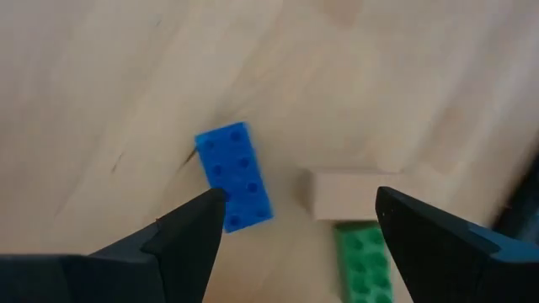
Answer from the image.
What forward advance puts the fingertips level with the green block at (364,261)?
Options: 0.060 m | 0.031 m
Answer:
0.060 m
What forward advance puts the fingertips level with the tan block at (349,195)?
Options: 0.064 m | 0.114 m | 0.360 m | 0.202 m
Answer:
0.064 m
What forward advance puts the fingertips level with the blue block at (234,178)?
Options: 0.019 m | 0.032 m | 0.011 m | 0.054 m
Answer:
0.054 m
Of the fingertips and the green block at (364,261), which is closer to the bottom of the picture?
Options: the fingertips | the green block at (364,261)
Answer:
the green block at (364,261)
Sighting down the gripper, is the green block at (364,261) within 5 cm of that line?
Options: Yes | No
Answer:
No
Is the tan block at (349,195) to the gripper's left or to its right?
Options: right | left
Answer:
right
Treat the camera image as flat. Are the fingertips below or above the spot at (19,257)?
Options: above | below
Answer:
above
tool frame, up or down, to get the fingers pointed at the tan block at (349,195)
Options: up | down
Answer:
down
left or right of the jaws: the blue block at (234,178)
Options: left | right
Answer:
left
